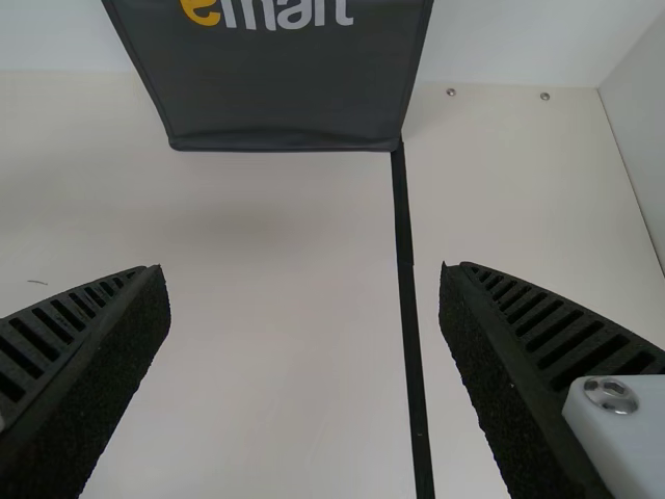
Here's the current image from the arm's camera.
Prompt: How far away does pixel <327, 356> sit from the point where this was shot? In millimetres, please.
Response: 423 millimetres

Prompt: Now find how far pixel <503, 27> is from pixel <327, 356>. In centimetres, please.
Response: 46.6 centimetres

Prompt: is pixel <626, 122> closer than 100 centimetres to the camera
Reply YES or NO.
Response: YES

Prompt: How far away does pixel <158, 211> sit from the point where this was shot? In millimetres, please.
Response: 487 millimetres

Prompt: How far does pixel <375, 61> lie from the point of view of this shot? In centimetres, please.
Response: 40.7 centimetres

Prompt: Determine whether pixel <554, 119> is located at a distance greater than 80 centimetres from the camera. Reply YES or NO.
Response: NO

